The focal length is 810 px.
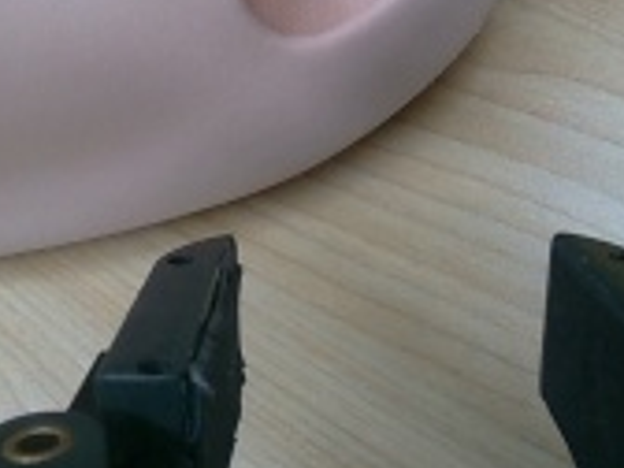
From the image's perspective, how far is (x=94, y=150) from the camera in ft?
0.504

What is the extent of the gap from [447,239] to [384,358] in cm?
2.8

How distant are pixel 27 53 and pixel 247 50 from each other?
0.124 feet

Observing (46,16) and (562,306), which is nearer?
(562,306)

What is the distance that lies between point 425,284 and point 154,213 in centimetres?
5.8

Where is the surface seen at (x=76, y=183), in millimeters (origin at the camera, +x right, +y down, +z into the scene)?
(-46, -10, 159)

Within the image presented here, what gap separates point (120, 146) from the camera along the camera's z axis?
0.504 ft

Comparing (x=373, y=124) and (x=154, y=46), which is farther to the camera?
(x=373, y=124)

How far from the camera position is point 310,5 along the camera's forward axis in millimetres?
162

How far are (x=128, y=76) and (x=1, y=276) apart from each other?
0.219 ft

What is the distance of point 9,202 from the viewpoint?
0.160 metres

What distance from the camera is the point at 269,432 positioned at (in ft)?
0.535

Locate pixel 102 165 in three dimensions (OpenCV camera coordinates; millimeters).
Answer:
(-40, -13, 156)

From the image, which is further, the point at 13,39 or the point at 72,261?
the point at 72,261

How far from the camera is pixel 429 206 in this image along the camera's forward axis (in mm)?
173

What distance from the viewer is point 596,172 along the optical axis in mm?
170

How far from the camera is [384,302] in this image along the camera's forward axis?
0.168m

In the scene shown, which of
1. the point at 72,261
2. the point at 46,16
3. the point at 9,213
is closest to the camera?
the point at 46,16

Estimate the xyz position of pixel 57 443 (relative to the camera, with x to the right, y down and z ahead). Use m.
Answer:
(-0.022, 0.018, 0.070)

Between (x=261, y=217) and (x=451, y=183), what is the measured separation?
1.65 inches

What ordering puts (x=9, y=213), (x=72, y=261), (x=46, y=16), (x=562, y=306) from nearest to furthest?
(x=562, y=306)
(x=46, y=16)
(x=9, y=213)
(x=72, y=261)

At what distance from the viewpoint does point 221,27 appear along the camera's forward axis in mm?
145

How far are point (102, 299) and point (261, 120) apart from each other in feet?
0.186
